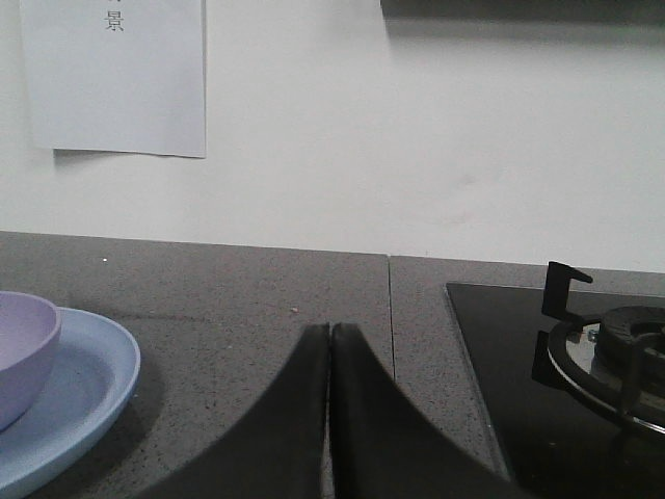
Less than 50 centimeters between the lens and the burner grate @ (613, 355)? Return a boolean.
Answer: True
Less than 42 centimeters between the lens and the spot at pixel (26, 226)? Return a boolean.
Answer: False
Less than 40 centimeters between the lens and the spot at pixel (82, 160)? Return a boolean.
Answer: False
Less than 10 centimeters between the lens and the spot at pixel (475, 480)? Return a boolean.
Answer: True
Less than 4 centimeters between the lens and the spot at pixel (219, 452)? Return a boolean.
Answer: False
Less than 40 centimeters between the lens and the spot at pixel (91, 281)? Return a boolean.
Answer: False
